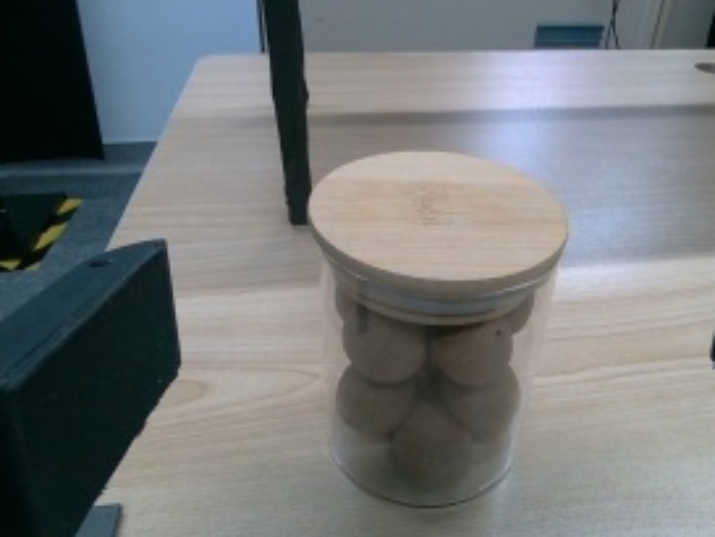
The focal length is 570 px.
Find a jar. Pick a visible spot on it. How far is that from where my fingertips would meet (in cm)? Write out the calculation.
Where the fingertips would meet: at (433, 260), depth ≈ 11.4 cm
Jar: at (436, 229), depth ≈ 15.3 cm
Forward = object depth − fingertip depth = 15.3 − 11.4 = 3.9 cm
Right of the fingertips ≈ 0.4 cm
Down from the fingertips ≈ -0.6 cm
Total distance = √(forward² + right² + down²) = √(3.9² + 0.4² + (-0.6)²) = 4.0 cm
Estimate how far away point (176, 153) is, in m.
0.411
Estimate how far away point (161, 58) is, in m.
1.629
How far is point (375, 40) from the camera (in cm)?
169.3
